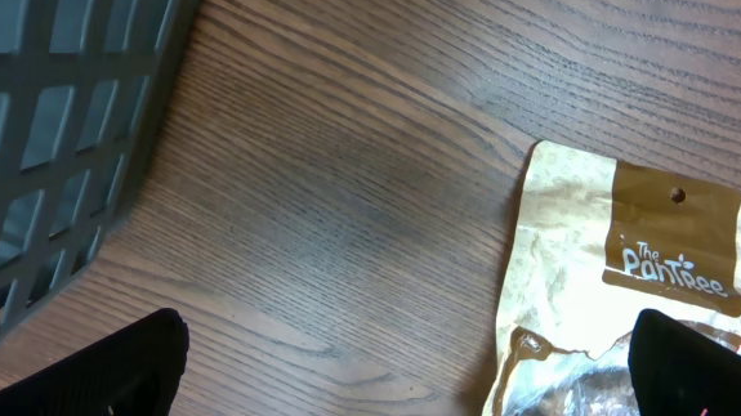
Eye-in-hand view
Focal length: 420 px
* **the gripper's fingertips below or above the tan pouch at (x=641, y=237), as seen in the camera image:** below
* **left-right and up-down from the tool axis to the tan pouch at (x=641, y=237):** right: 11.9cm, down: 4.1cm
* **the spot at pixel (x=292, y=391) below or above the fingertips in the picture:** below
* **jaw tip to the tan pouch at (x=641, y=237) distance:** 16.3cm
